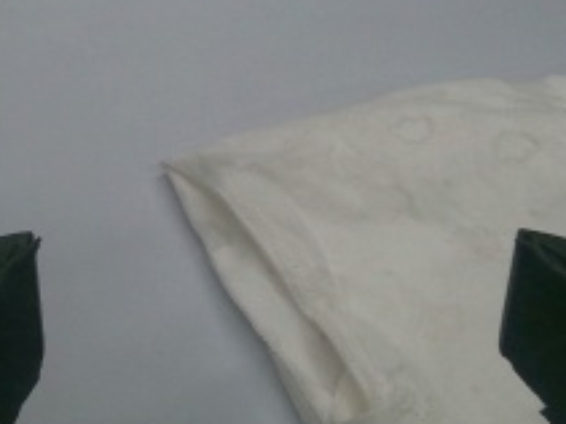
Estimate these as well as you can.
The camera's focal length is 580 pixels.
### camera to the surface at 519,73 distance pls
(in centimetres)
31.1 cm

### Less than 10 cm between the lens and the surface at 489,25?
no

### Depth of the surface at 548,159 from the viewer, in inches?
9.3 in

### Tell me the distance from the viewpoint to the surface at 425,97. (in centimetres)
24.9 cm

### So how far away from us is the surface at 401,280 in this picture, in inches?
7.3 in

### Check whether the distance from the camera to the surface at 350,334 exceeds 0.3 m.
no

